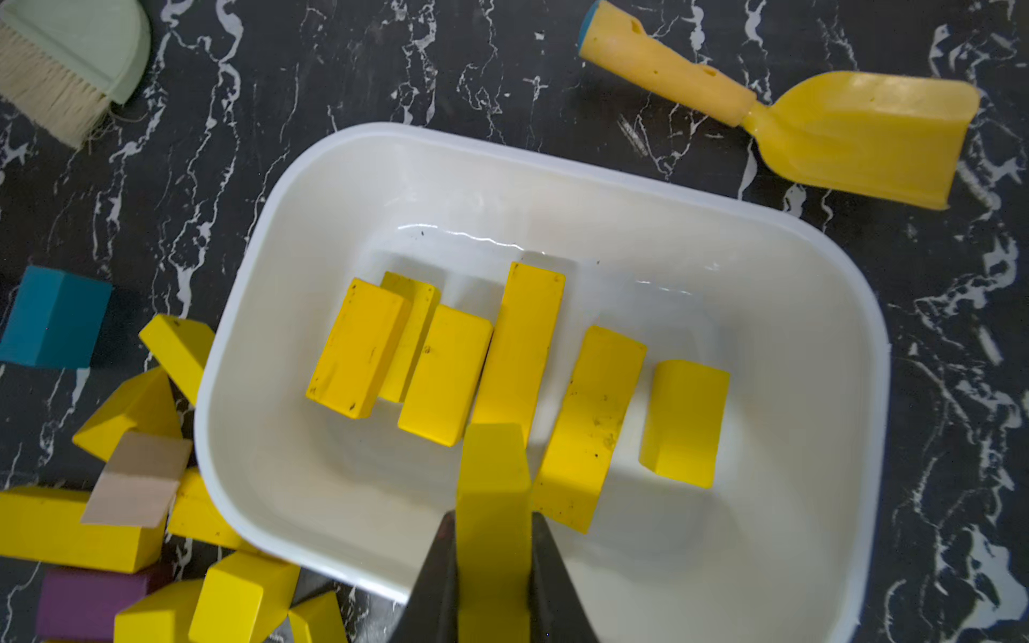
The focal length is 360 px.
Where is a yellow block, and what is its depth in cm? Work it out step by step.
Position in the image: (493, 488)
Endpoints: (455, 532), (531, 532)
Span in the image = 531 - 455 = 76 px
Real span: about 1.5 cm
Depth = focal length * real span / span in the image = 360 * 1.5 / 76 = 7.1 cm
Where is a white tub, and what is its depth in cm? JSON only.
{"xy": [256, 311], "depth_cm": 15.2}
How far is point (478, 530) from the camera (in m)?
0.07
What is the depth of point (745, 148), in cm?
20.9
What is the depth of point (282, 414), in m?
0.17
